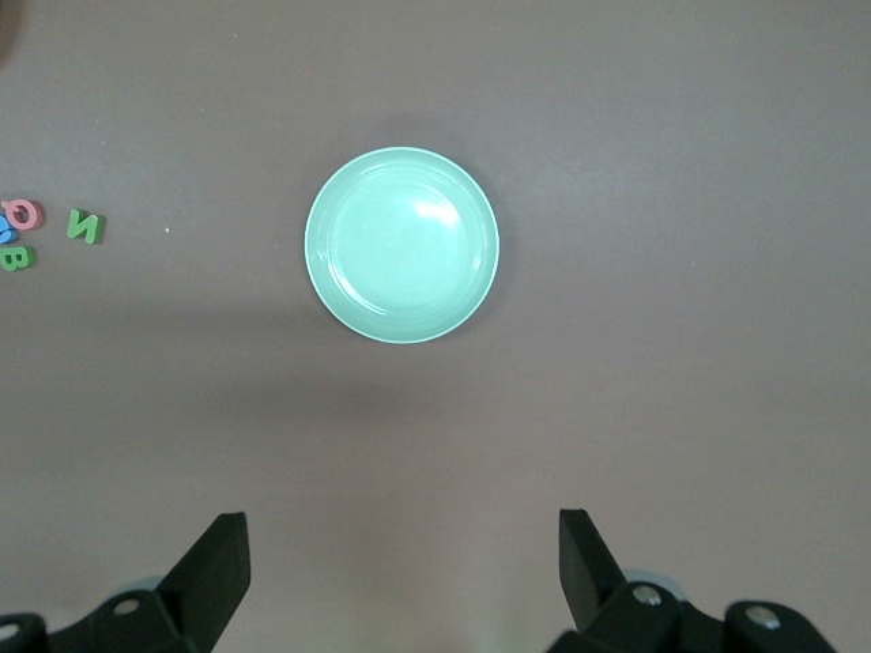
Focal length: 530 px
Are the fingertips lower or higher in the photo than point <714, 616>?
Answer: Higher
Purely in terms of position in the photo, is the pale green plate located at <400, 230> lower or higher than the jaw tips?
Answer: Higher
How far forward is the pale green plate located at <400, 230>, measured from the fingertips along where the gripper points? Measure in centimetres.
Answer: 40.5 centimetres
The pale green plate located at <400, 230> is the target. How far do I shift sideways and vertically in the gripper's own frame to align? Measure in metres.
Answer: Left 0.025 metres, then up 0.116 metres
